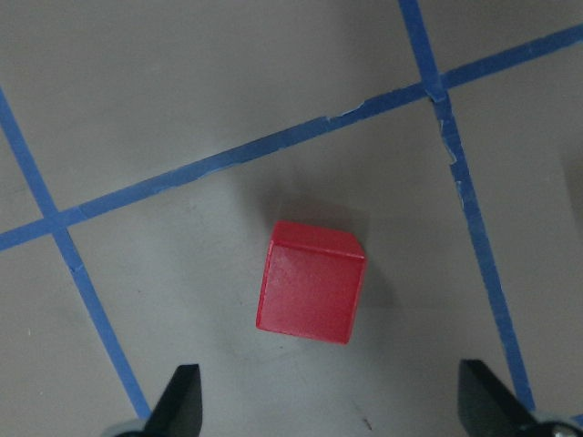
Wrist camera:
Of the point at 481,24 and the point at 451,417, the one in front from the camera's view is the point at 481,24.
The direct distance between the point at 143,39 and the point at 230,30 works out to 0.05 m.
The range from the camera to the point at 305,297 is 0.21 m.
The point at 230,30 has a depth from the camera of 0.23 m.
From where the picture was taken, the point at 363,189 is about 0.25 m away.
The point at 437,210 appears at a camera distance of 0.25 m.
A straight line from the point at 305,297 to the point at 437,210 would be 0.10 m long.
